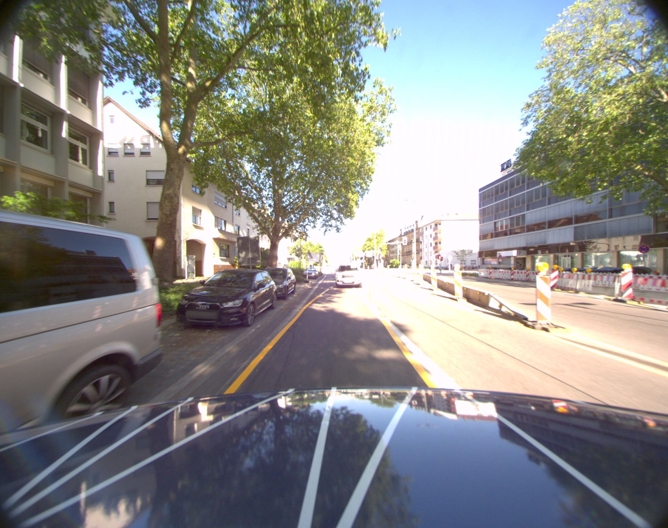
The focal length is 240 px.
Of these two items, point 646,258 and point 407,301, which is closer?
point 407,301

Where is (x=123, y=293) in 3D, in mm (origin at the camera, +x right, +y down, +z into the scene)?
(-2110, 297, 2393)

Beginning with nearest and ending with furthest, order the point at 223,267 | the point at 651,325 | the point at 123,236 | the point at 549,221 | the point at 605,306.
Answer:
1. the point at 651,325
2. the point at 605,306
3. the point at 123,236
4. the point at 223,267
5. the point at 549,221

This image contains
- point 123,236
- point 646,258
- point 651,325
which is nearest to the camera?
point 651,325

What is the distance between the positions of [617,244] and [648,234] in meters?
2.50

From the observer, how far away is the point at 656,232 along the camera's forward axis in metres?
22.4

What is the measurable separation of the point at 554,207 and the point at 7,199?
161 ft

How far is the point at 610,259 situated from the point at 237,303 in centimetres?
3849

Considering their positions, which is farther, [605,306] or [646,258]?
[646,258]

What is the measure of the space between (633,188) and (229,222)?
40.8 metres

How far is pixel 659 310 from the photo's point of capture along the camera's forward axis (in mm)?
8337

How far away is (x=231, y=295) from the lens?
5982mm

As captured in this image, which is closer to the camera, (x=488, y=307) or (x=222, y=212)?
(x=488, y=307)

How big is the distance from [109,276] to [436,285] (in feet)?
45.4

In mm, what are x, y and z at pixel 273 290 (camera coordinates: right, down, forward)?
(-2133, 942, 8338)

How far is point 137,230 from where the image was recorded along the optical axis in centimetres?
2209

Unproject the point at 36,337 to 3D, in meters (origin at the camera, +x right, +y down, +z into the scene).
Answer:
(-2.06, 0.50, 1.64)

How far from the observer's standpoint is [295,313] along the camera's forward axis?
28.3ft

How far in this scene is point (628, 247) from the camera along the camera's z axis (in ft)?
79.6

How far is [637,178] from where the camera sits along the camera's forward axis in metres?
19.6

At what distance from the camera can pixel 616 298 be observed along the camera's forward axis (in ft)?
32.1

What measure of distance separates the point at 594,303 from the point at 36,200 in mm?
19733

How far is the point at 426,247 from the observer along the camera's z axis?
7766 centimetres
